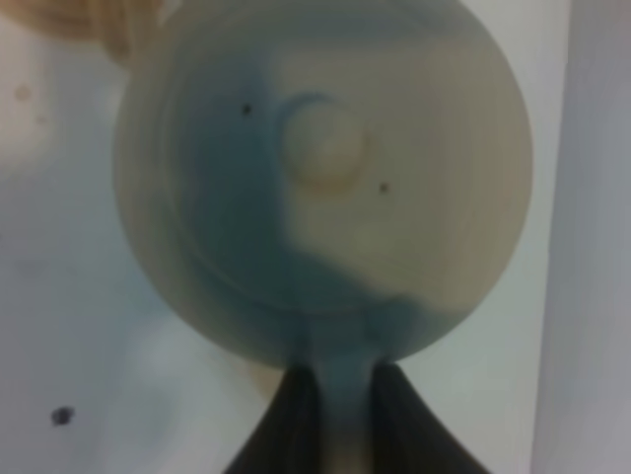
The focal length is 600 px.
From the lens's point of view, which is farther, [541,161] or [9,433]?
[541,161]

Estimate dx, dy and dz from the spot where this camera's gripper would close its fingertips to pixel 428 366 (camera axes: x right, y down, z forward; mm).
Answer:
(68, 52, 263)

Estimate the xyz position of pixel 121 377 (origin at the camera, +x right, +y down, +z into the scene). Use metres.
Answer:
(-0.075, 0.053, 0.231)

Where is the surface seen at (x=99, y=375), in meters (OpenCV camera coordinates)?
(-0.081, 0.051, 0.224)

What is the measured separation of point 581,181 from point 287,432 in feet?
1.318

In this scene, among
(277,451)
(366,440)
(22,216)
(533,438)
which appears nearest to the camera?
(277,451)

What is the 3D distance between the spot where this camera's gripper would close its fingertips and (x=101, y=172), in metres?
0.124

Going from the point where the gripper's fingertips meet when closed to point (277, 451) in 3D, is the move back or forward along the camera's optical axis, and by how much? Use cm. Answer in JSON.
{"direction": "back", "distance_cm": 3.5}

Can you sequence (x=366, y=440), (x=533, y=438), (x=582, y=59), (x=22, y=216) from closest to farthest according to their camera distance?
1. (x=366, y=440)
2. (x=22, y=216)
3. (x=582, y=59)
4. (x=533, y=438)

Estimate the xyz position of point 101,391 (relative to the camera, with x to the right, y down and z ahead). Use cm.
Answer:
(-8.1, 5.7, 22.6)

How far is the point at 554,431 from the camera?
20.95 inches

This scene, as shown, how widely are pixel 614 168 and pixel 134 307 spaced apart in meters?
0.338

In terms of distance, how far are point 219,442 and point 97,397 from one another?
7.1 cm

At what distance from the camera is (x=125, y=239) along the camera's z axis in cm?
21.5

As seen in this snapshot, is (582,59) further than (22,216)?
Yes

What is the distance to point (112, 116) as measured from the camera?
201mm

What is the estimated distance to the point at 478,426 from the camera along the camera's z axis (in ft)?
1.491

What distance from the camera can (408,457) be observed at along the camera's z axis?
83 millimetres

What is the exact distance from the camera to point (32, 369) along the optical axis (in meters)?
0.206

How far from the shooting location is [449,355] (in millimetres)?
397

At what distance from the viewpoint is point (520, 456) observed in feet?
1.701

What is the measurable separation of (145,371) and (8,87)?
11.6 centimetres

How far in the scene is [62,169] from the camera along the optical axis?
0.638ft

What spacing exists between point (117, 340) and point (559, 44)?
0.320 metres

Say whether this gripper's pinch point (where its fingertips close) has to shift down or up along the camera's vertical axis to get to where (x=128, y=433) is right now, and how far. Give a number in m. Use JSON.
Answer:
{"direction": "down", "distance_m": 0.047}

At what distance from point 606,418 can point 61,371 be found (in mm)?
440

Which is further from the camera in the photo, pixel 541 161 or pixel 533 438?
pixel 533 438
